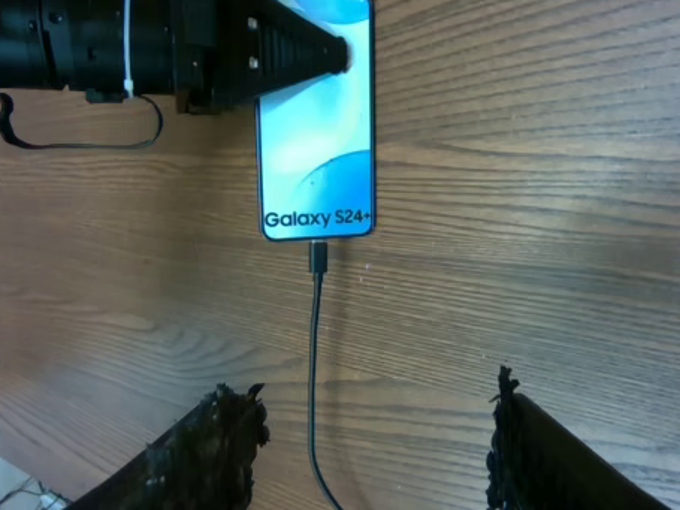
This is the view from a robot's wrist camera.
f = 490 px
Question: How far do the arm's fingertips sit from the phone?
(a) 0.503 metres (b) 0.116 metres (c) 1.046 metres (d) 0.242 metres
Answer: (d) 0.242 metres

